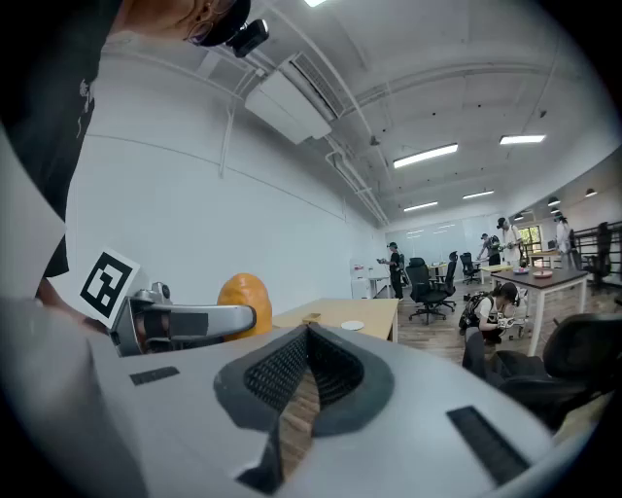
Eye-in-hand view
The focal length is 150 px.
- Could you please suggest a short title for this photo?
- Gripper's view of a busy workroom
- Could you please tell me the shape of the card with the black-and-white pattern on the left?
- The card is roughly square.
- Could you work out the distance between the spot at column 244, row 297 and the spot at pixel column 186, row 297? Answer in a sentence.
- As the crow flies, the spot at column 244, row 297 to the spot at pixel column 186, row 297 is 0.97 m.
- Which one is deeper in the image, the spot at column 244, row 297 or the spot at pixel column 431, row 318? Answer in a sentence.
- Depth comparison of the spot at pixel column 431, row 318 and the spot at column 244, row 297: the farther is the spot at pixel column 431, row 318.
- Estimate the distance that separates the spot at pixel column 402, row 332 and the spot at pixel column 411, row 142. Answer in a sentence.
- The estimated distance from the spot at pixel column 411, row 142 to the spot at pixel column 402, row 332 is 3.66 m.
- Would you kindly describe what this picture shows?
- A fisheye view from a gripper shows a bright room with white walls, tables, office chairs and several people, with a rounded orange object near the gripper.
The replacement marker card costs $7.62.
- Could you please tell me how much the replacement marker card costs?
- The replacement marker card costs $7.62.
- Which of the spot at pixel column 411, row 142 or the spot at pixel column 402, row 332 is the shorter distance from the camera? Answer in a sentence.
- Depth-wise, of the spot at pixel column 411, row 142 and the spot at pixel column 402, row 332, the nearer is the spot at pixel column 402, row 332.
